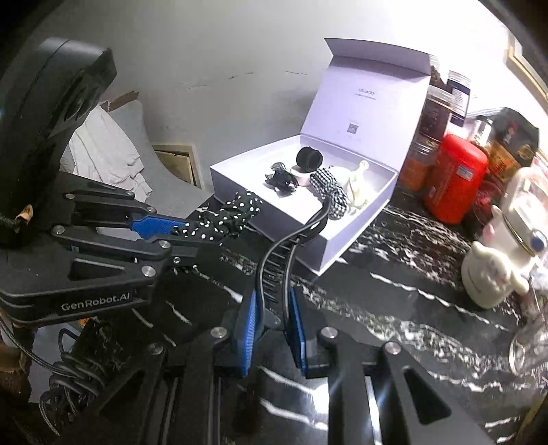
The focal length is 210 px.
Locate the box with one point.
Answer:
(346, 237)

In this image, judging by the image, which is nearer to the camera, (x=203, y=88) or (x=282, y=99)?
(x=282, y=99)

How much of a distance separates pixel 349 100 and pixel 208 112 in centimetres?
54.3

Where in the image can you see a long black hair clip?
(274, 260)

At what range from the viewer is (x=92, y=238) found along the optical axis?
0.228 ft

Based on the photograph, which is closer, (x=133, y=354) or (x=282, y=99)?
(x=133, y=354)

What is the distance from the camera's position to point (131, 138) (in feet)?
2.18

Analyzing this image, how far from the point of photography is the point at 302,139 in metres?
0.41

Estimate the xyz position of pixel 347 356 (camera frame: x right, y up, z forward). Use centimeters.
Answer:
(2.6, -4.2, 6.1)

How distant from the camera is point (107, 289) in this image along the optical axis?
2.42 inches

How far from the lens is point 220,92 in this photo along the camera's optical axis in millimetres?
580

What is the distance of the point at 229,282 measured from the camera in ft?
0.76

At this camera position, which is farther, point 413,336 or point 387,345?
point 413,336

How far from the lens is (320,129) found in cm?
37.7

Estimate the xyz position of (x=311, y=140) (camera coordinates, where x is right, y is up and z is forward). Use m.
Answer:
(0.081, 0.198, 0.395)

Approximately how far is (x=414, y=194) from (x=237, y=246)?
35.4 centimetres

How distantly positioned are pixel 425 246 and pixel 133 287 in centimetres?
34.9

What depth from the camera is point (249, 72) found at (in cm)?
49.4

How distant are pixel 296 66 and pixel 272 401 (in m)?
0.67
